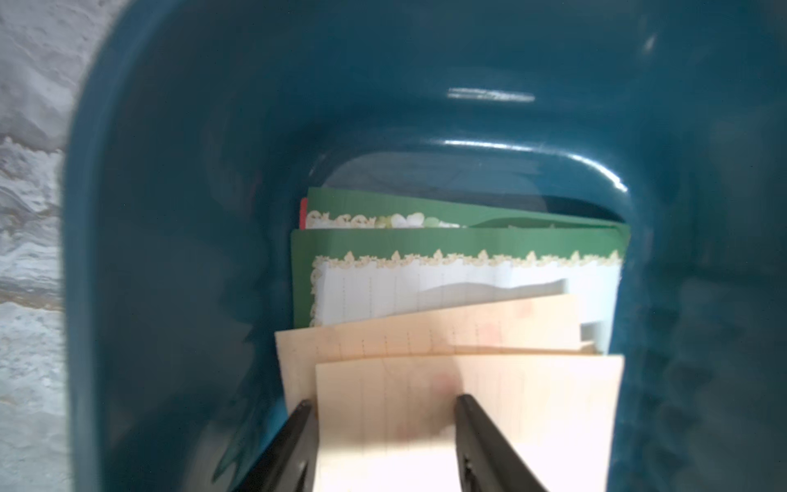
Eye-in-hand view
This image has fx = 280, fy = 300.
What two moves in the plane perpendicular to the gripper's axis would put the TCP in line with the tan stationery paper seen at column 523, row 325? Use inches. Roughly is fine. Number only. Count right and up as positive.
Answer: [2, 1]
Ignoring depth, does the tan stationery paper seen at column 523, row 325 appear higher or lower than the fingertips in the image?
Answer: higher
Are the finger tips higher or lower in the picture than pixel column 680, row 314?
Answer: lower
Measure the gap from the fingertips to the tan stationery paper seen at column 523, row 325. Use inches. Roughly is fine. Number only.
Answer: 2
